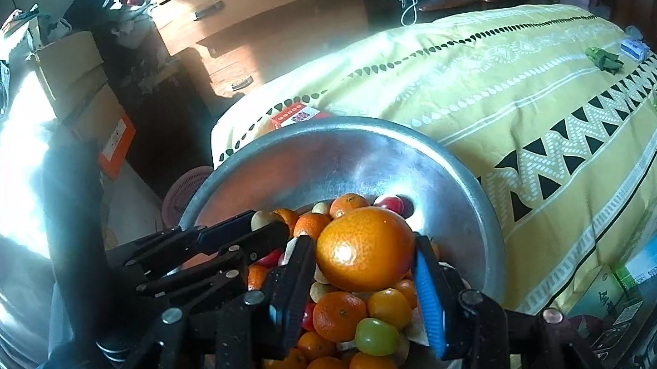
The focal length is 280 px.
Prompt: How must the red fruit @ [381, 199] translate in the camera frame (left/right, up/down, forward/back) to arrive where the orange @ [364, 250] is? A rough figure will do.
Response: 1 inch to the left / 0 inches down / 7 inches back

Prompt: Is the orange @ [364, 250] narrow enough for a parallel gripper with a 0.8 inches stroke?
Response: no

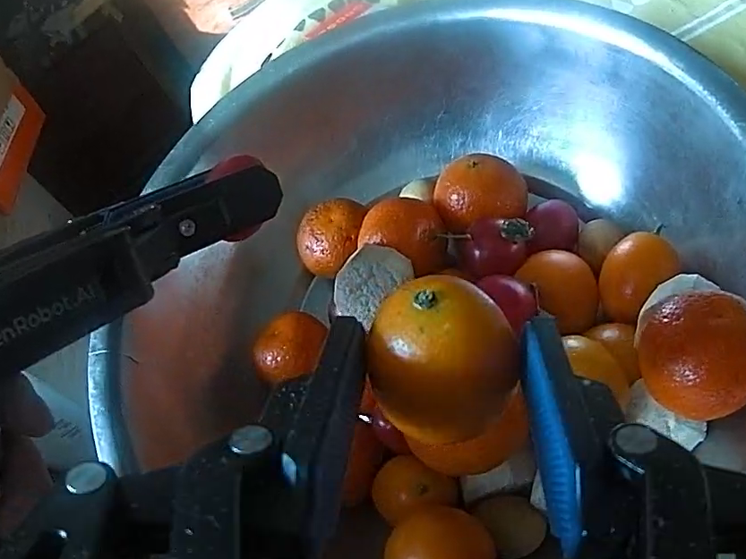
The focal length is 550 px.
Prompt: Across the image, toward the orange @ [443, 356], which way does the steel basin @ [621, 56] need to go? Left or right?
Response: left

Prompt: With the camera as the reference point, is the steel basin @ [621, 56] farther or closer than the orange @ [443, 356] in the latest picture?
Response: farther

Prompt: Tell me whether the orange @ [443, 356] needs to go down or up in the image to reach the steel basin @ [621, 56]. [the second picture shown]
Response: up

